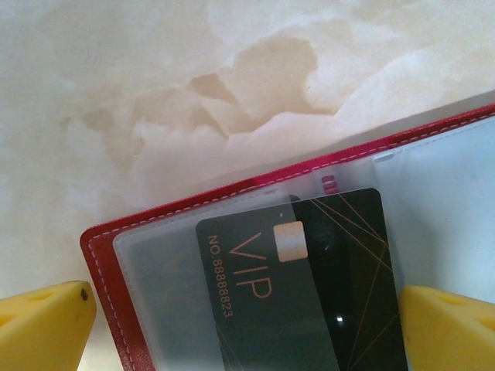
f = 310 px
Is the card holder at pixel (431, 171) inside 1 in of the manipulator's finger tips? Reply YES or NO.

NO.

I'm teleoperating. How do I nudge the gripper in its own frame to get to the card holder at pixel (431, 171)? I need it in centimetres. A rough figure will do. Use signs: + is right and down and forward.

6, -4, 1

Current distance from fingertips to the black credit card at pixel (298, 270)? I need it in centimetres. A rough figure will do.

2

